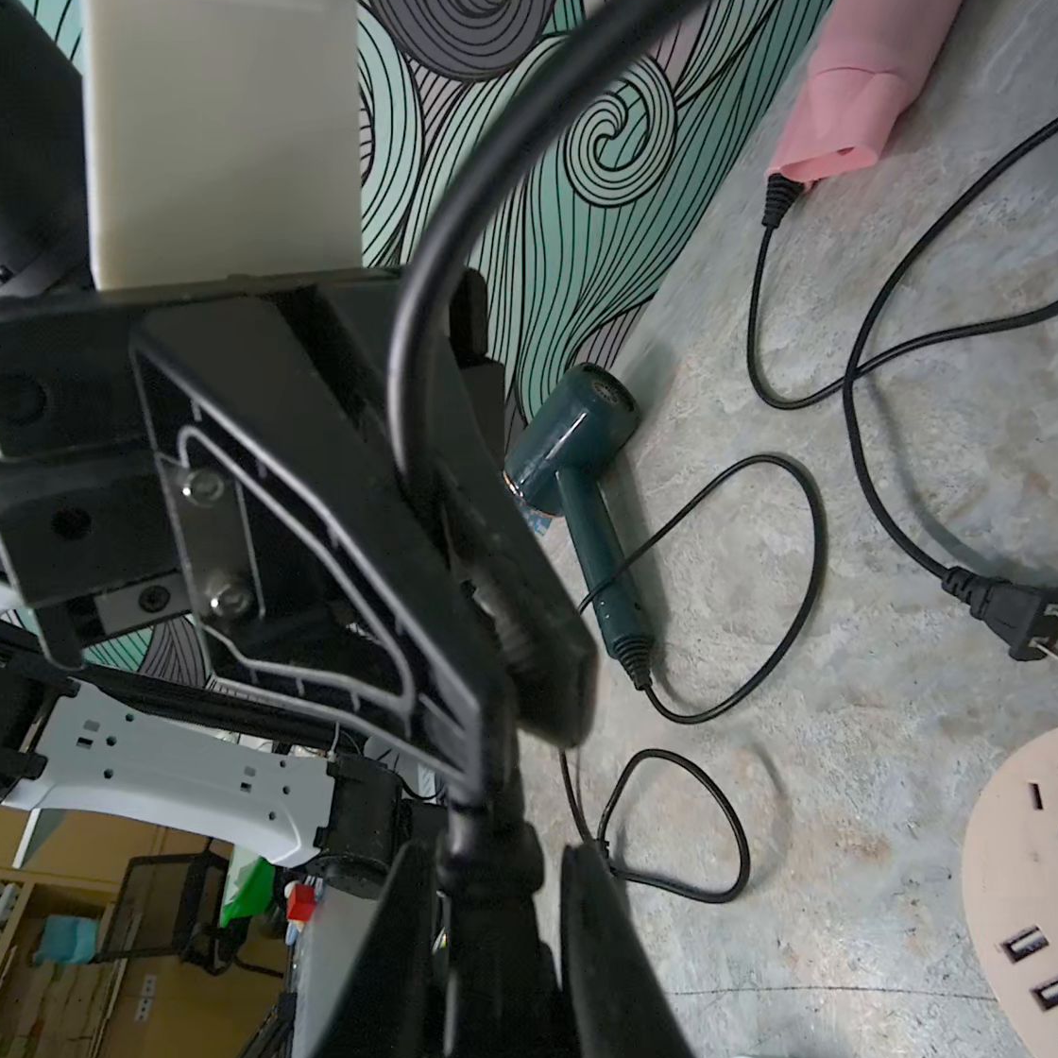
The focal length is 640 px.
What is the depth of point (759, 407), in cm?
41.8
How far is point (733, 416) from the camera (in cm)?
43.7
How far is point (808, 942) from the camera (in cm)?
28.3
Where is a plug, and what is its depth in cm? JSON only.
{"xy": [1025, 614], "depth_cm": 23.4}
